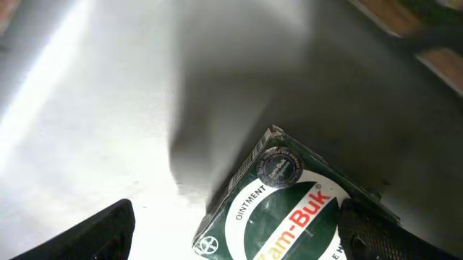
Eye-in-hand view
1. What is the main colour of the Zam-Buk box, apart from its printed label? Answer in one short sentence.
The box is mainly green.
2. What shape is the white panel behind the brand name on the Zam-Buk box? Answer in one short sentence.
The white panel is rounded, like an oval.
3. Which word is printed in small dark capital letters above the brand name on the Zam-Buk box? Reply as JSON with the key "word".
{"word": "OINTMENT"}
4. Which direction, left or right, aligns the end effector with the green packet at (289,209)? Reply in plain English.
Right, as far as I can tell.
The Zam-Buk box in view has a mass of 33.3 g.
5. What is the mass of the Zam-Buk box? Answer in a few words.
33.3 g
